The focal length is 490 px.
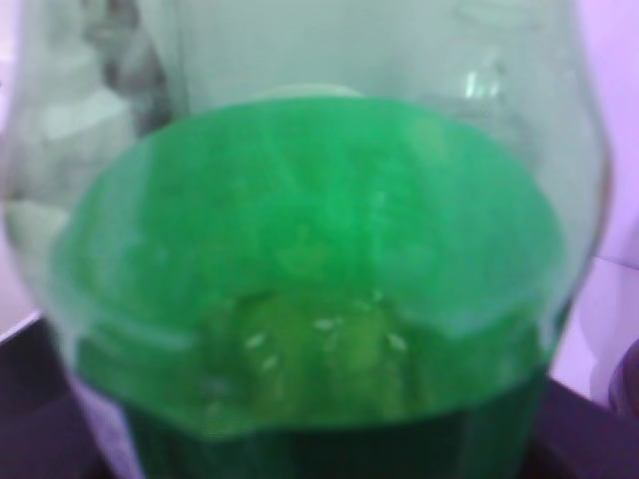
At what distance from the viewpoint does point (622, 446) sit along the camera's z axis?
0.193 feet

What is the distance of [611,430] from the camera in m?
0.063

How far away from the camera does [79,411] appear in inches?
2.86

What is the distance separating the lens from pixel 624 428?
0.064 m

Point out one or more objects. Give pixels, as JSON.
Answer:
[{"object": "green bottle", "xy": [319, 280]}]
